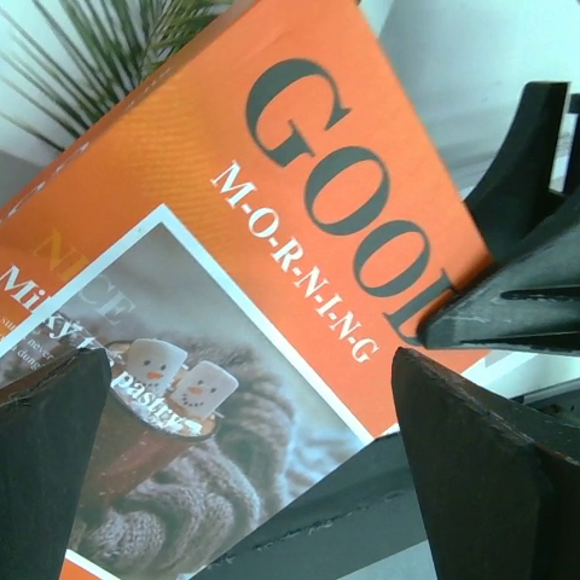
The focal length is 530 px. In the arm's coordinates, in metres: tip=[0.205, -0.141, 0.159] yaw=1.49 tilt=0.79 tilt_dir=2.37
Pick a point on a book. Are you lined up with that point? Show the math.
Book: at (238, 242)
Spot straight below the gripper: (167, 311)
Gap right in the image ≈ 0.025 m
Gap up in the image ≈ 0.024 m
Image right, in the arm's axes = (cos(yaw), sin(yaw)) = (cos(1.49), sin(1.49)) = (0.081, 0.997)
Image up, in the arm's axes = (-sin(yaw), cos(yaw)) = (-0.997, 0.081)
Move = gap right × image right + gap up × image up = 0.025 × (0.081, 0.997) + 0.024 × (-0.997, 0.081) = (-0.022, 0.027) m
Goal = tip + move = (0.205, -0.141) + (-0.022, 0.027) = (0.183, -0.114) m
Distance to move = √((-0.022)² + 0.027²) = 0.035 m
Lined up (within 0.02 m)? 0.035 ≥ 0.02, so no
